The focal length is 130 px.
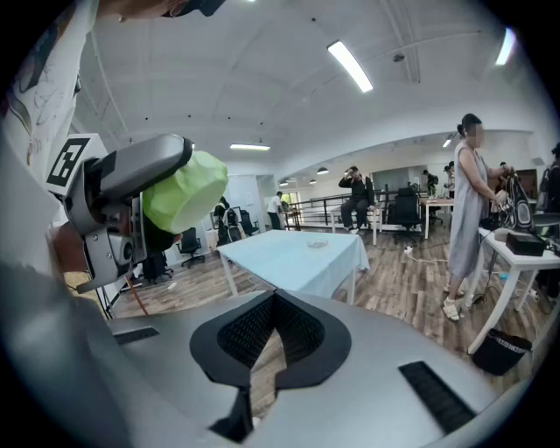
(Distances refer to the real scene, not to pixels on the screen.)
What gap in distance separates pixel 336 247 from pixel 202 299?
1799 millimetres

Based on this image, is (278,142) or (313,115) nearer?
(313,115)

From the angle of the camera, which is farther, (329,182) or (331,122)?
(329,182)

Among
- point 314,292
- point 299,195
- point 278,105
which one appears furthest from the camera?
point 299,195

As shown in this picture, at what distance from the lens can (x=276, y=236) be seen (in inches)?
55.94

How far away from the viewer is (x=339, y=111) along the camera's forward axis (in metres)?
2.646

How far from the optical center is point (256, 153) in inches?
173.30

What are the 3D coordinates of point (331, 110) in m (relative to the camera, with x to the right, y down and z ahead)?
(1.401, -3.054, 2.782)

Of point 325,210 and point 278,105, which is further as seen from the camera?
point 325,210

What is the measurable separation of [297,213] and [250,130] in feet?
9.908

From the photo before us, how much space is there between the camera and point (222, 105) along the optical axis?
229.2 cm

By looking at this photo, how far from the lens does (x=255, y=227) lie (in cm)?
429.9

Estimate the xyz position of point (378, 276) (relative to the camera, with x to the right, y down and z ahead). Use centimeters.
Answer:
(124.5, 64.7, 137.4)

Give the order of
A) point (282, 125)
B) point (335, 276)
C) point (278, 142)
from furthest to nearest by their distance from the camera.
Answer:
point (278, 142) → point (282, 125) → point (335, 276)

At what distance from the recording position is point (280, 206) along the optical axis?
4161 mm

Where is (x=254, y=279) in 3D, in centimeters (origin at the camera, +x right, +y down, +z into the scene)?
(-37.0, 82.6, 188.4)

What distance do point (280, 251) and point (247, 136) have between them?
4.173 meters

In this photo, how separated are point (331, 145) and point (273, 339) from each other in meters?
4.165

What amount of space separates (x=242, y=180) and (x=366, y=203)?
3623 mm

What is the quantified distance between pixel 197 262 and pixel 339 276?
11.105 ft

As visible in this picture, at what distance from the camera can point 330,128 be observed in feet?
9.921

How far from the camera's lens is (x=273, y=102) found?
2.579m

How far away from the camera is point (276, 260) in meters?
0.812
